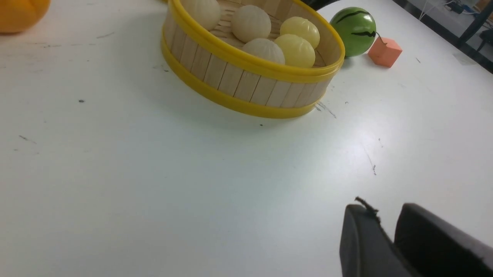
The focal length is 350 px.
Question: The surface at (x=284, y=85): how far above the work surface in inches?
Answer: Its height is 1.9 inches.

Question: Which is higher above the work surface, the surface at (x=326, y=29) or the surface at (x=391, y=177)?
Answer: The surface at (x=326, y=29) is higher.

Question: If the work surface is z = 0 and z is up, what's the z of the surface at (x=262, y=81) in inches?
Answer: Its height is 1.8 inches.

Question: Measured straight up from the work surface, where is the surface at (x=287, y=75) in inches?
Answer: It's 2.4 inches up.

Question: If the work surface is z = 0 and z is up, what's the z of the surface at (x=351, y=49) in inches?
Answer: Its height is 1.2 inches.

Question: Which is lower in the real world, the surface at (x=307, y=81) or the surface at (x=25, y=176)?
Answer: It's the surface at (x=25, y=176).

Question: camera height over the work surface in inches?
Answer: It's 9.1 inches up.

